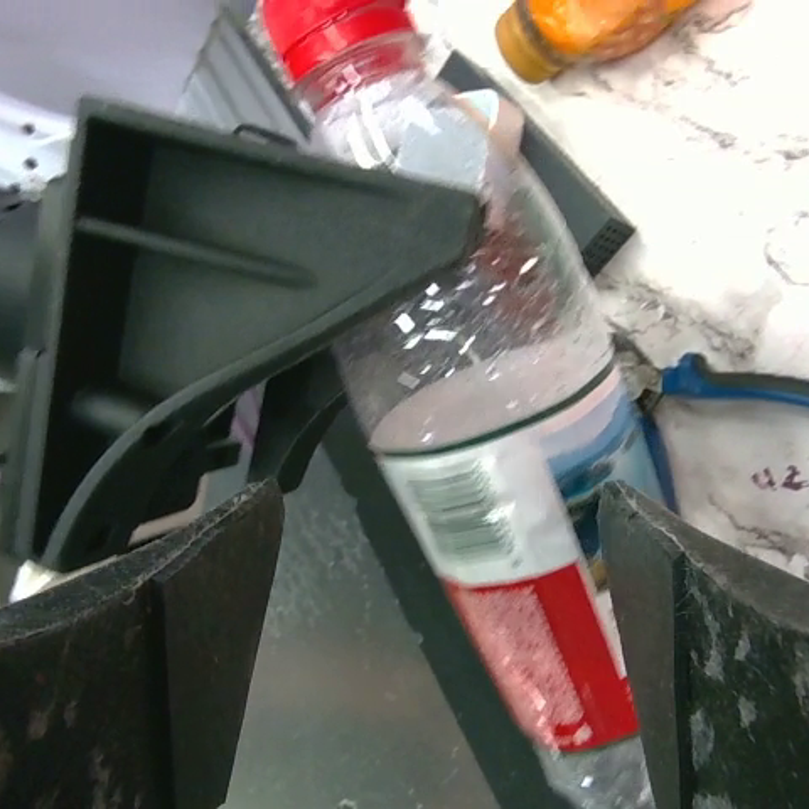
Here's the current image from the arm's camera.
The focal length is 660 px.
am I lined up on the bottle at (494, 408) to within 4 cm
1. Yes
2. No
1.
